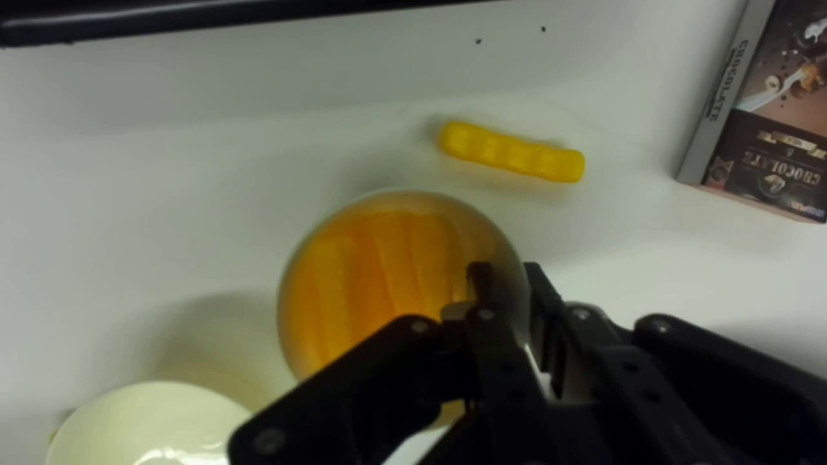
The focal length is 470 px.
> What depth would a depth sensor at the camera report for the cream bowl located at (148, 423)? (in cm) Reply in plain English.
The camera sees the cream bowl located at (148, 423) at a depth of 17.0 centimeters.
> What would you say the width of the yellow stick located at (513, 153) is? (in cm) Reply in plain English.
The breadth of the yellow stick located at (513, 153) is about 1.2 centimeters.
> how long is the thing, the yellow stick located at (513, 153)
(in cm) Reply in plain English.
Physically, the yellow stick located at (513, 153) is about 5.3 centimeters in length.
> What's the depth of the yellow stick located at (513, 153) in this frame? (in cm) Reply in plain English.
The yellow stick located at (513, 153) lies at roughly 16.7 centimeters from the camera.
